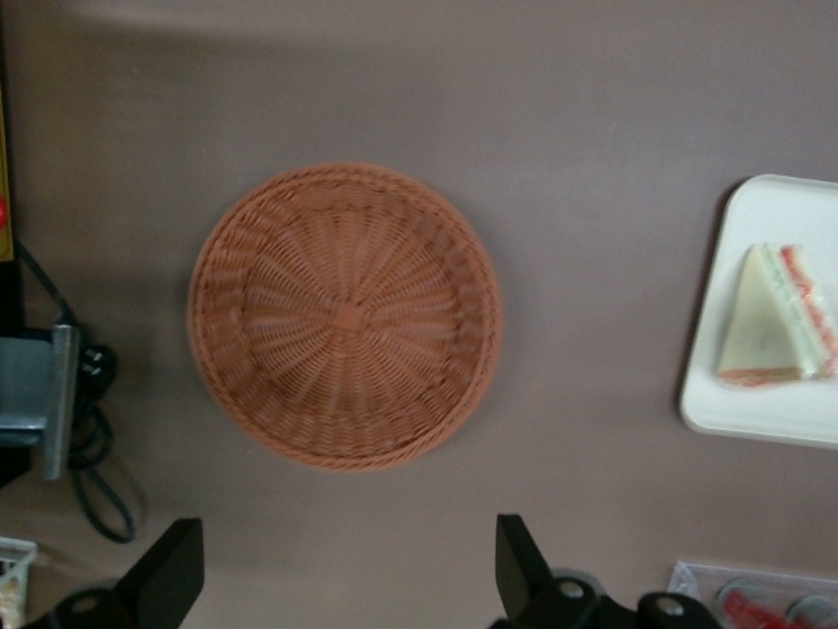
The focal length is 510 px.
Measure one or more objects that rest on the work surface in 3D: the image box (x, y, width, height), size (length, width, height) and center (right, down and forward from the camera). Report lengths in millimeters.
brown wicker basket: [189, 162, 312, 308], [282, 281, 58], [-68, 5, 499] mm

